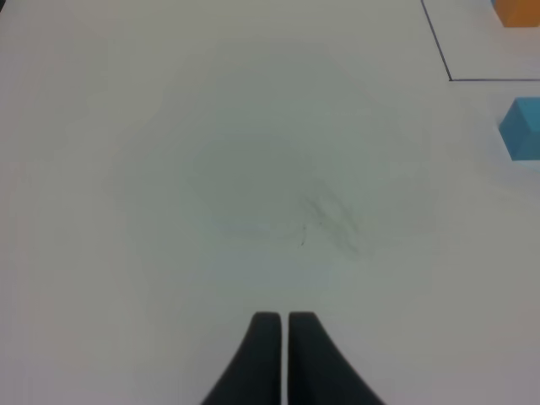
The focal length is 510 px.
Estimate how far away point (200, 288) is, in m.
0.380
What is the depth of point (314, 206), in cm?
42.6
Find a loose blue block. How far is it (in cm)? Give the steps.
Location: (523, 128)
Endpoints: (519, 97), (519, 160)
Size in the image = 160 - 97 = 63 px
Actual size ≈ 5.5 cm
Depth = focal length × actual size / size in the image = 510 × 5.5 / 63 = 44.5 cm
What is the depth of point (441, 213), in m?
0.425
